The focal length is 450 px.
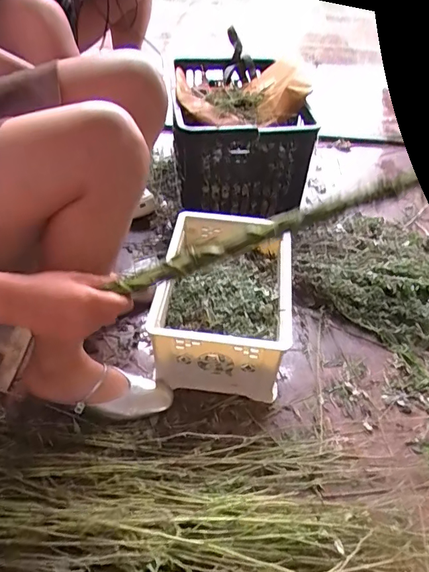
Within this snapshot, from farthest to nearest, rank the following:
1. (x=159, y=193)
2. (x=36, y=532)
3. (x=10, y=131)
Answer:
(x=159, y=193) > (x=36, y=532) > (x=10, y=131)

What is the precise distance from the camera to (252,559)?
57.4cm

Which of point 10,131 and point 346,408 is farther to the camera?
point 346,408

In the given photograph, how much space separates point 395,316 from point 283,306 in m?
0.335

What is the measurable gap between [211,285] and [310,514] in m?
0.414

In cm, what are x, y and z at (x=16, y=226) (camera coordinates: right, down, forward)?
(-25.8, -7.8, 58.2)

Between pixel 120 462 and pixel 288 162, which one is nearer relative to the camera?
pixel 120 462

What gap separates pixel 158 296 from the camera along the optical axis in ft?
2.507

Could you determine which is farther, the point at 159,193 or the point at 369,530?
the point at 159,193

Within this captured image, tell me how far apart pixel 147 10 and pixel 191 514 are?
126.2cm

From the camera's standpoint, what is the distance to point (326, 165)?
4.975ft

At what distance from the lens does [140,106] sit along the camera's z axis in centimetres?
75.6

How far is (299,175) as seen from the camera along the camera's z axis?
3.917 feet

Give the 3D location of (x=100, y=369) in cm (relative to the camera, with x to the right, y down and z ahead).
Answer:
(-19.4, 14.3, 76.1)

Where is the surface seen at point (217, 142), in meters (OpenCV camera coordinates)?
(0.007, -0.340, 1.060)

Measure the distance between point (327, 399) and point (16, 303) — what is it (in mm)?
577

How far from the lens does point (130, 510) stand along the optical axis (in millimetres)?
603

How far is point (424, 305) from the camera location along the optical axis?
97.6 cm

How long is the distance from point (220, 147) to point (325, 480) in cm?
75.3

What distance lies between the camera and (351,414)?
79.7cm

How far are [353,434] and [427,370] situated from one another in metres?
0.230

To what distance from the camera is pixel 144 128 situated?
79.6 centimetres

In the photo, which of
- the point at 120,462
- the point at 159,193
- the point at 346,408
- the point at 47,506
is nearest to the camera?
the point at 47,506
